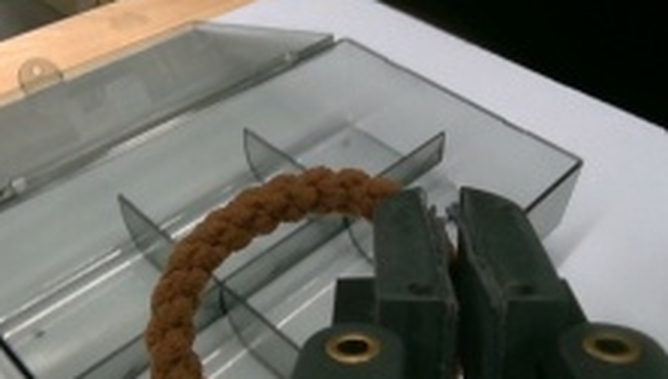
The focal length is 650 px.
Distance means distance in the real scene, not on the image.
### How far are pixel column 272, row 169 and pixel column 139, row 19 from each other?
about 21.7 centimetres

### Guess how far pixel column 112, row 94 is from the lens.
about 28.7 centimetres

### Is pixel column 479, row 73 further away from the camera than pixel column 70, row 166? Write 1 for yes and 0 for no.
1

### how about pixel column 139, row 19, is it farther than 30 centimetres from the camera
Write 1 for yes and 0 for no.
1

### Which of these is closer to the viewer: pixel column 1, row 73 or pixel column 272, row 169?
pixel column 272, row 169

